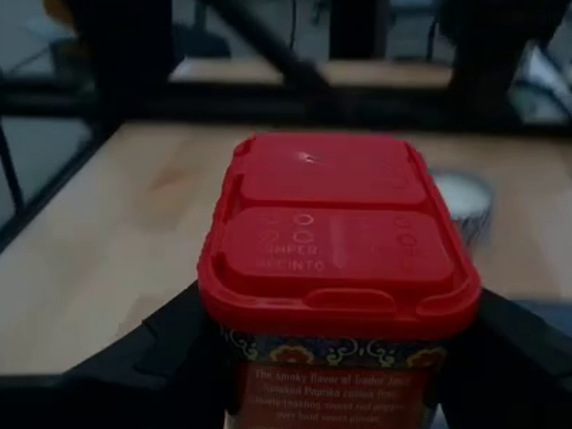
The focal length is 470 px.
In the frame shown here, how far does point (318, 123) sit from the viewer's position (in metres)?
0.459

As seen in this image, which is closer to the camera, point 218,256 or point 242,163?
point 218,256

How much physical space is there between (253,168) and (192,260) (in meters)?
0.235

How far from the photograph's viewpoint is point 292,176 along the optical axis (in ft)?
0.305

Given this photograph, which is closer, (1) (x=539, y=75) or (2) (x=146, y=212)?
(2) (x=146, y=212)

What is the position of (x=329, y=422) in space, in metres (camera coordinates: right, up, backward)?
(0.008, -0.036, -0.082)

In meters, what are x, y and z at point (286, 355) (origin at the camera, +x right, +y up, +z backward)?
(0.000, -0.022, -0.075)

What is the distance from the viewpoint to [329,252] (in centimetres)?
7.5

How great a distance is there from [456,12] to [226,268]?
0.397m

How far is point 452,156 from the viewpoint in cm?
41.2

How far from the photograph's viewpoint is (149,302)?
29.1 cm

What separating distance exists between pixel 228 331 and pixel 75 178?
1.258 ft

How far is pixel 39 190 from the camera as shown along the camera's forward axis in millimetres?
393

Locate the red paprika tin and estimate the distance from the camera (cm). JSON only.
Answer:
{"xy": [338, 255], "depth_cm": 7.5}

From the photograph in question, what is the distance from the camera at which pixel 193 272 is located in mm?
311

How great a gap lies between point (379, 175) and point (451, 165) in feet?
1.090

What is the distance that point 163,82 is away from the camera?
0.517m

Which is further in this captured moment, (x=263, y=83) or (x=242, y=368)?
(x=263, y=83)
